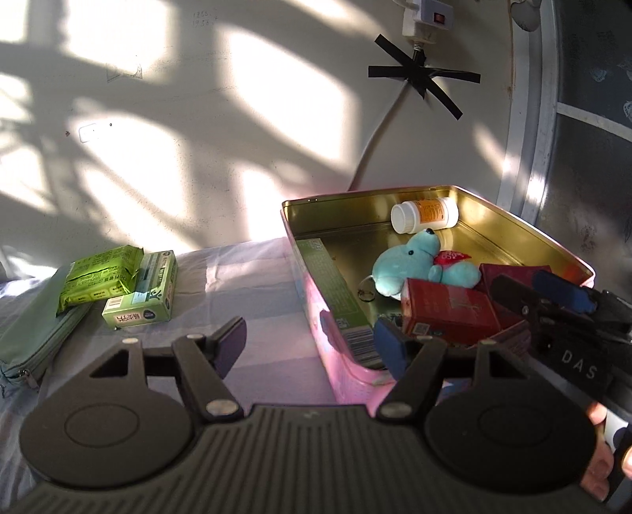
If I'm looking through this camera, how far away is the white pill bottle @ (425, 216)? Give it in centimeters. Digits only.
42
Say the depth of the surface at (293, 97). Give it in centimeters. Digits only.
37
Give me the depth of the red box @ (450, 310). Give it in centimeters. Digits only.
23
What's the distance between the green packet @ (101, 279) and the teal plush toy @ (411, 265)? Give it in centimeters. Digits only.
35
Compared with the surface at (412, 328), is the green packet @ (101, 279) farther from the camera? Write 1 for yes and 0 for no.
1
